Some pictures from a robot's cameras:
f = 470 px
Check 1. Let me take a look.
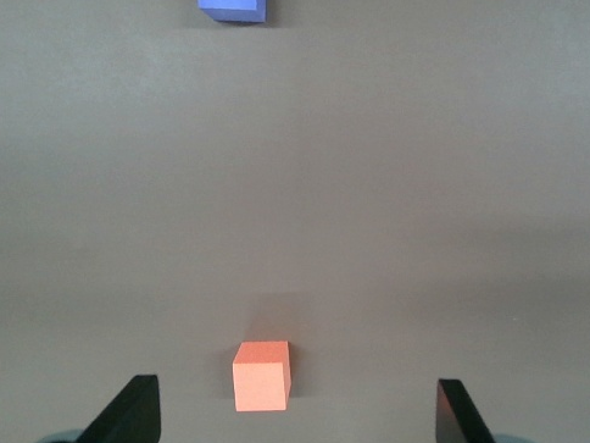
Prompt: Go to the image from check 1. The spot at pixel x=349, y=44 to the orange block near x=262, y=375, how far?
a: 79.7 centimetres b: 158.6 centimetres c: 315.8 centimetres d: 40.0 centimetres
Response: d

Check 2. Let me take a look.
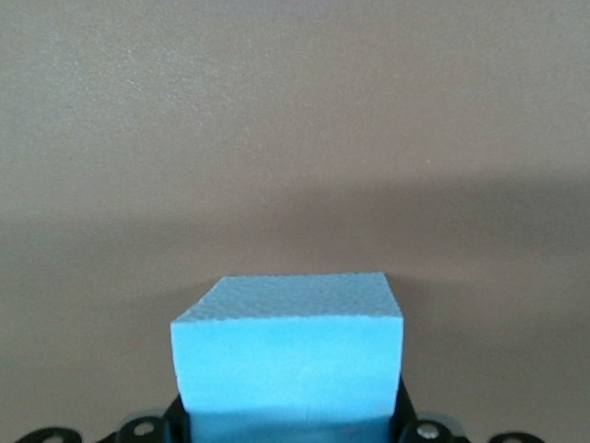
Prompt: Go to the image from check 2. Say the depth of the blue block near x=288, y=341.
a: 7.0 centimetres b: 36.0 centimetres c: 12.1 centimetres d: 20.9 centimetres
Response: c

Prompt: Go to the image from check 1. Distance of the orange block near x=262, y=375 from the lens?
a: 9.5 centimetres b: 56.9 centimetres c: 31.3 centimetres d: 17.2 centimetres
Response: b

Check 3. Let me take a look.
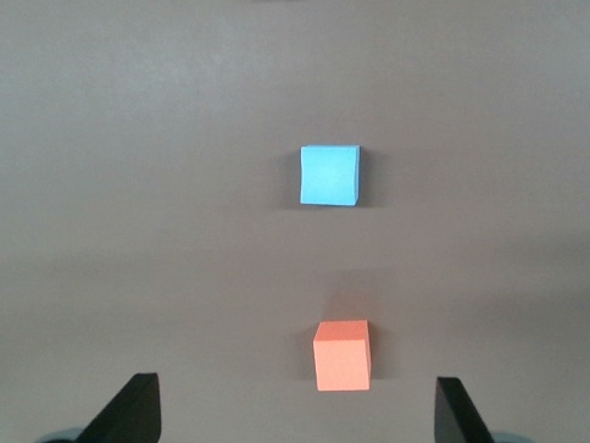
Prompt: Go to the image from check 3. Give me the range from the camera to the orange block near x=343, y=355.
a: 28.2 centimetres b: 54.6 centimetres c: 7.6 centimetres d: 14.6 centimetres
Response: b

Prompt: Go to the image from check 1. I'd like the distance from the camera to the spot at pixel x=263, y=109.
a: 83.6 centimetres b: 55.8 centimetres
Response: b

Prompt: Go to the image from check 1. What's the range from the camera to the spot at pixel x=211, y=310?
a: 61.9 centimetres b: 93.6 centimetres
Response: a

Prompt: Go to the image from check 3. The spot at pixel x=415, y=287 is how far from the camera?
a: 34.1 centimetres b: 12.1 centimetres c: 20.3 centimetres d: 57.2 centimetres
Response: d

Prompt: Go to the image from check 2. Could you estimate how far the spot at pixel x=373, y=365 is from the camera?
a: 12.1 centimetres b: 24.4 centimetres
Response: a

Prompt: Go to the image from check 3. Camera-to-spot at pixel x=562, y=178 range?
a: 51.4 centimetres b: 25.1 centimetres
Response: a

